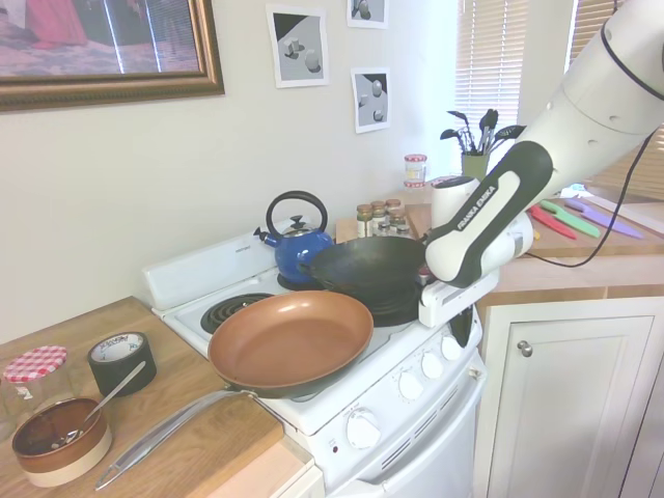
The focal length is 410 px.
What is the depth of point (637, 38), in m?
0.367
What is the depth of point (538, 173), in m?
0.456
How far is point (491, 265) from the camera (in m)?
0.593
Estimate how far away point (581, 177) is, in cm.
46.6
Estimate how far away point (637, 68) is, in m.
0.375
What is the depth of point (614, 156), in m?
0.441
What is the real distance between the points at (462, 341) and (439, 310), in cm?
13.4
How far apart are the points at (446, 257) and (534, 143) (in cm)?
19.4
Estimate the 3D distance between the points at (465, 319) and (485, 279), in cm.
8.7
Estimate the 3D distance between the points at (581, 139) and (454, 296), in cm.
38.2
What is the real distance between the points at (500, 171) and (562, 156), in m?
0.067
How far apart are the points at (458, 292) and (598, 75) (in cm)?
43.7
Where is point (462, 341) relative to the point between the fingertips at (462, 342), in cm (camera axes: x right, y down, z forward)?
-0.5, -0.6, -1.7
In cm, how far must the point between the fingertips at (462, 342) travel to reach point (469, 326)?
4.5
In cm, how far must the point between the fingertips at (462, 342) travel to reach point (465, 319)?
6.7
